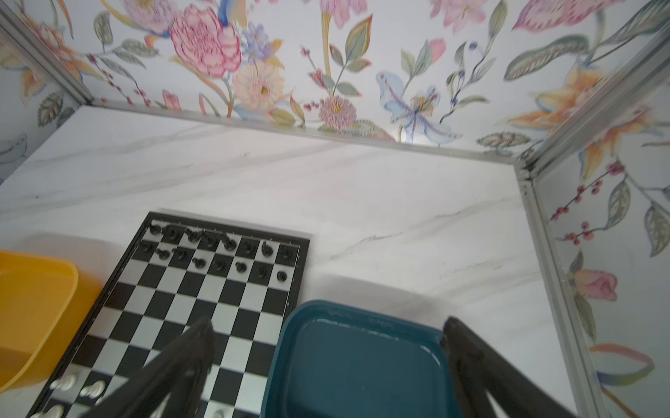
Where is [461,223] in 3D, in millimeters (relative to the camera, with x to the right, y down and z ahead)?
(260, 47, 448)

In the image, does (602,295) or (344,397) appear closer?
(344,397)

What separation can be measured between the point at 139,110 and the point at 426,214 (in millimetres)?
784

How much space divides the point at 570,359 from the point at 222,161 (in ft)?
2.33

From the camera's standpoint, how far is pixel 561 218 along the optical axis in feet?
1.55

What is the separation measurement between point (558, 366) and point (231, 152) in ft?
2.23

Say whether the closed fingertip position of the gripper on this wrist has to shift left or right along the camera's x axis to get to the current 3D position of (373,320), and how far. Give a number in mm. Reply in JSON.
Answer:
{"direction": "right", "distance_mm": 68}

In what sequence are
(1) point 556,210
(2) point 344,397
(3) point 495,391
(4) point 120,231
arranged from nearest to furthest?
1. (3) point 495,391
2. (2) point 344,397
3. (4) point 120,231
4. (1) point 556,210

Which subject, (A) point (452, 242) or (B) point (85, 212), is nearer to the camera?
(A) point (452, 242)

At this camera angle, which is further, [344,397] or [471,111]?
[471,111]

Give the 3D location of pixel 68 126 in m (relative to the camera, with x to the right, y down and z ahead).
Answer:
(-0.664, -0.170, 0.602)

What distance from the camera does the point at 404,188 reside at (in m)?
0.49

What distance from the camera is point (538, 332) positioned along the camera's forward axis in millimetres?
358

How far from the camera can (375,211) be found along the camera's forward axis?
466mm

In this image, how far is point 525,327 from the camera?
0.36 m

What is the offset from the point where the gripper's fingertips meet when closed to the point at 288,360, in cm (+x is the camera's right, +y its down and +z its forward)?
(-5.3, 16.8, 24.1)

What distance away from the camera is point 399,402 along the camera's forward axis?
0.32 m

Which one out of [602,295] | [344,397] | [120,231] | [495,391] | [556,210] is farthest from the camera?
[556,210]

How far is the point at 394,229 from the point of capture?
1.463 feet

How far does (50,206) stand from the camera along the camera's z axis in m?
0.48

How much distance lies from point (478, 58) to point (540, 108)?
0.17 m

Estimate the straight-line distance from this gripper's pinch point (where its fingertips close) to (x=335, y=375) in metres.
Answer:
0.30

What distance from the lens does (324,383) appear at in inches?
12.96

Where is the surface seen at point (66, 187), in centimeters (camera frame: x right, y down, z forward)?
(-56.3, -1.9, 50.7)

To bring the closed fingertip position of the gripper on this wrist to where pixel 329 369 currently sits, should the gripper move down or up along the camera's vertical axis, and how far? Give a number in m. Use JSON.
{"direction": "down", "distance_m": 0.181}

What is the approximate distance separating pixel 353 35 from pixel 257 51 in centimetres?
20.2

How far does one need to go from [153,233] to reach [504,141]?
750mm
